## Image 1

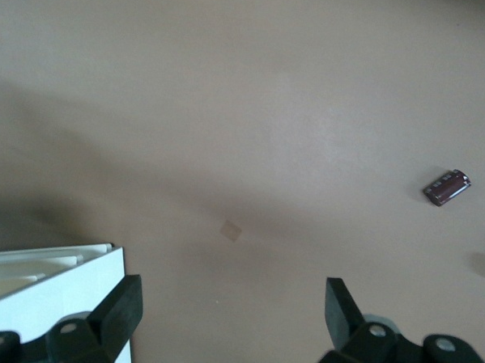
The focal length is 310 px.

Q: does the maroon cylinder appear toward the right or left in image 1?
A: Right
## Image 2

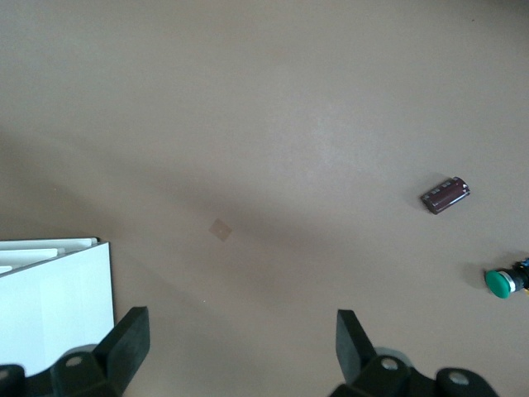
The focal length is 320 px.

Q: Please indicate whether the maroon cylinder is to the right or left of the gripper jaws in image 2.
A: Right
